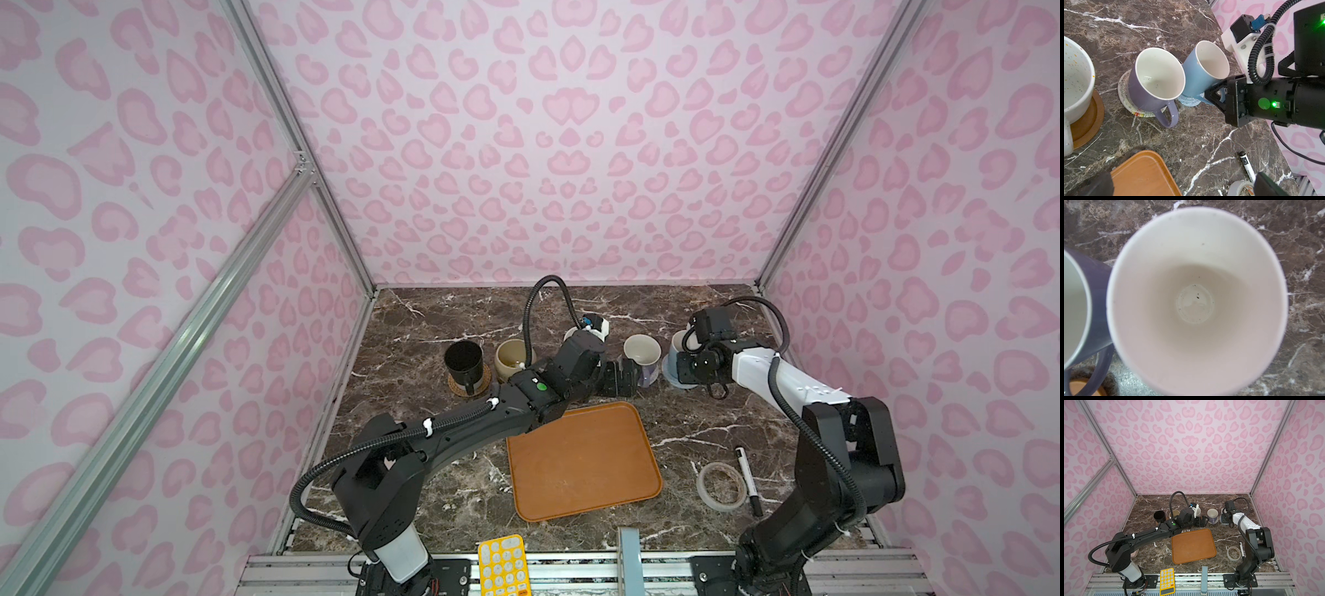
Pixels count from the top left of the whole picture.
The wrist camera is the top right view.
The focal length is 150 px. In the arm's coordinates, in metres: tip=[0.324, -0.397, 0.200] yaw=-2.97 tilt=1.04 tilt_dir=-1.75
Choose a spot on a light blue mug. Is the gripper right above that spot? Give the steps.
Light blue mug: at (1205, 71)
Going straight down, the gripper lands at: (1120, 180)
Error right in the image ≈ 0.092 m
Error up in the image ≈ 0.158 m
Image right, in the arm's axes = (cos(yaw), sin(yaw)) = (cos(-2.97), sin(-2.97)) = (-0.985, -0.171)
Image up, in the arm's axes = (-sin(yaw), cos(yaw)) = (0.171, -0.985)
Move = error right · image right + error up · image up = 0.092 · (-0.985, -0.171) + 0.158 · (0.171, -0.985) = (-0.064, -0.171) m
Target = tip + move = (0.324, -0.397) + (-0.064, -0.171) = (0.260, -0.568) m
Distance to move = √((-0.064)² + (-0.171)²) = 0.183 m
Lined up (within 0.02 m)? 0.183 ≥ 0.02, so no
